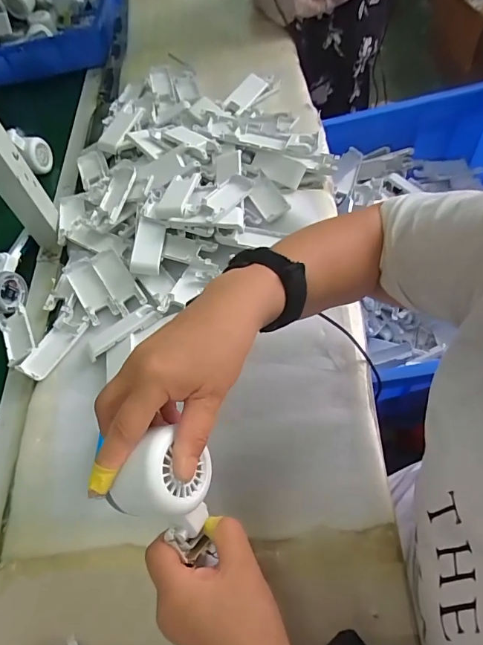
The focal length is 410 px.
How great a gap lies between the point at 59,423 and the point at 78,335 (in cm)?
12.1

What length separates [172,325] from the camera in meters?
0.285

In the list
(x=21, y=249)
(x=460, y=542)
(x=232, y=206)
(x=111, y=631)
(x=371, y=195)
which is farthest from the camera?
(x=371, y=195)

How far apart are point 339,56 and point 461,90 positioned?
25.2cm

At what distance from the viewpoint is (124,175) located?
627 mm

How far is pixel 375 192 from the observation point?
0.777 metres

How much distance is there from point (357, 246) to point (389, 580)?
29.7 centimetres

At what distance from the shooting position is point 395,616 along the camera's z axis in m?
0.336

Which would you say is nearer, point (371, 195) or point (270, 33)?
point (371, 195)

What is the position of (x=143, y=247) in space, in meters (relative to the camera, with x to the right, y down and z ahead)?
(-0.130, -0.095, 0.553)

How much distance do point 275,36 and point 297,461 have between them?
2.640 ft

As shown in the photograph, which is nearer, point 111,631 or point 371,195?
point 111,631

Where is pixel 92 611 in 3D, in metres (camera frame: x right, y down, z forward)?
(-0.143, 0.276, 0.363)

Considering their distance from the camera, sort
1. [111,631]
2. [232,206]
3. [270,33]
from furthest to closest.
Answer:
1. [270,33]
2. [232,206]
3. [111,631]

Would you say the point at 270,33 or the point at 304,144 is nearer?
the point at 304,144

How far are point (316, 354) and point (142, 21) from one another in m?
0.941

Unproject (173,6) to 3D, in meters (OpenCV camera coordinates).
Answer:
(-0.158, -0.712, 1.030)

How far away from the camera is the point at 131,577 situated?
379 millimetres

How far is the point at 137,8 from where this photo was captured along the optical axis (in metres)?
1.026

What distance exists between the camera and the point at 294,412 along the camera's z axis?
0.445m

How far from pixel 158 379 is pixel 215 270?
322 millimetres

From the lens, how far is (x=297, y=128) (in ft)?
2.278

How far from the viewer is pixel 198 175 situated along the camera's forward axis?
2.025 ft
